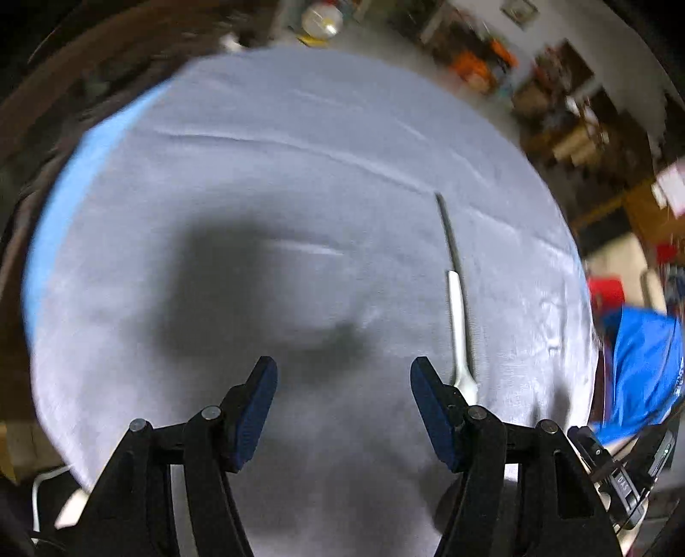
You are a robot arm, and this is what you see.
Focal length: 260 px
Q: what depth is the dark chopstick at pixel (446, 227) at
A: 10.4 inches
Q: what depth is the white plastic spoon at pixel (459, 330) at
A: 8.9 inches
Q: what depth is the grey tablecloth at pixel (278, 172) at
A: 8.4 inches
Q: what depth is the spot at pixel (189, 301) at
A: 6.2 inches
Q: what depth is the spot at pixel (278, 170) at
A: 8.4 inches
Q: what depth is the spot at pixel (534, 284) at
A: 11.9 inches
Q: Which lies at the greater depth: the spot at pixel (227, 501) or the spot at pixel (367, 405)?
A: The spot at pixel (367, 405)
